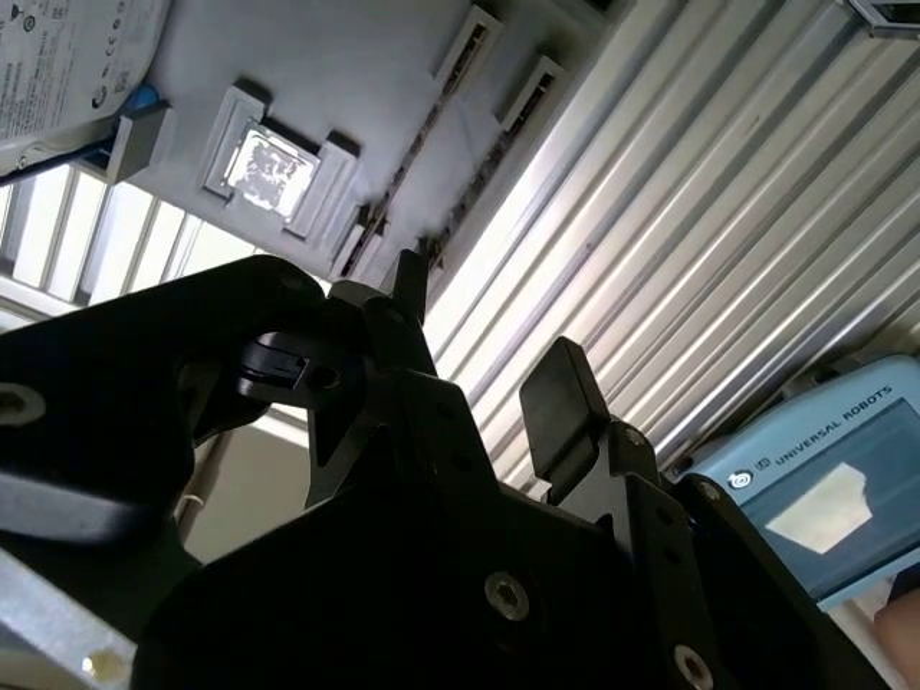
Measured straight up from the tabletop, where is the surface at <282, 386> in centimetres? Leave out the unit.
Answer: 21.3
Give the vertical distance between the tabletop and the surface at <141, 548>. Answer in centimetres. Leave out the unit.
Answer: 25.0
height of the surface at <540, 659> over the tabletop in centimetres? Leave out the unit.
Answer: 26.4
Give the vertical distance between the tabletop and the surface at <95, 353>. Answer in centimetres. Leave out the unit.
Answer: 23.0
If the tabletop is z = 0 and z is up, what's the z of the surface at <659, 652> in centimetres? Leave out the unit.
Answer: 26.2
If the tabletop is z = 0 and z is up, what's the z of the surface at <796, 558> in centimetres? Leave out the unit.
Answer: 3.8
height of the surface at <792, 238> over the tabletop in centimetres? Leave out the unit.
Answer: 0.0
